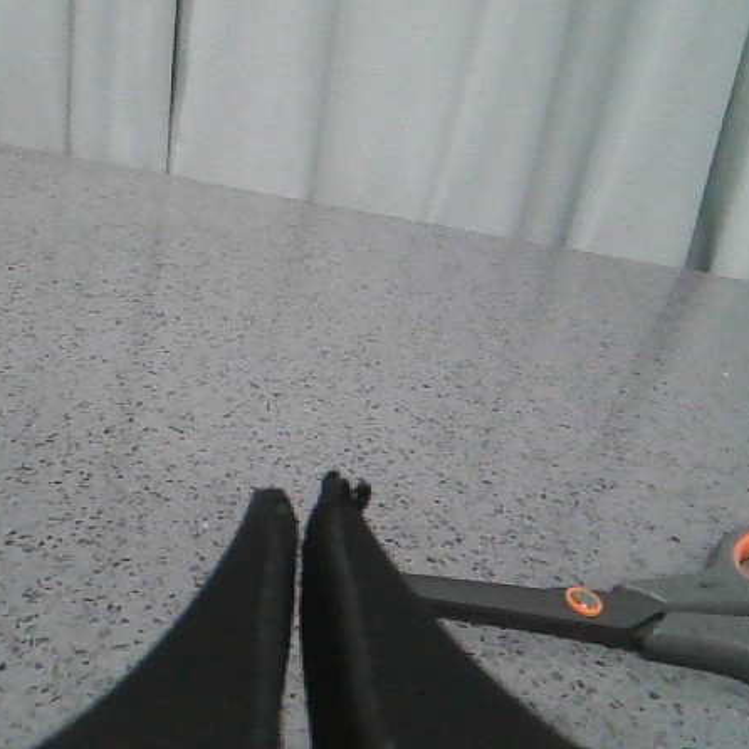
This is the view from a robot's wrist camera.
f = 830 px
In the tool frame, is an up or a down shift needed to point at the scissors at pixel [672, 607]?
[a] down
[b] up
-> a
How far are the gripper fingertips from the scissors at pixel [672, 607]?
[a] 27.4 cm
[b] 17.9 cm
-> b
